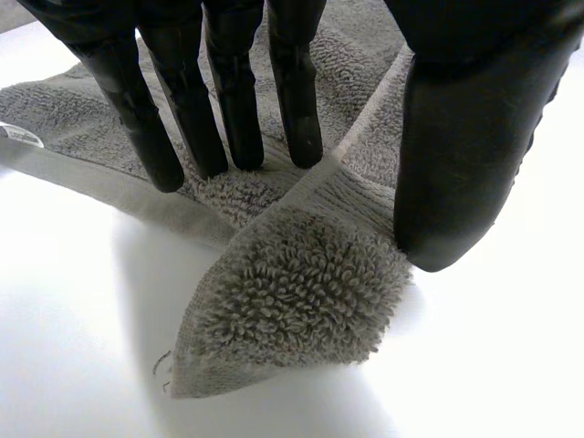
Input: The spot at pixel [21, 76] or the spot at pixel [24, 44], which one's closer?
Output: spot at pixel [21, 76]
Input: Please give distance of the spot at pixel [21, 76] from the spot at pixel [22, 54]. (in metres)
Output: 0.075
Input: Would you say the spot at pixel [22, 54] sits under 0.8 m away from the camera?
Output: yes
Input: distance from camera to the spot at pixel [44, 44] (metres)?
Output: 0.490
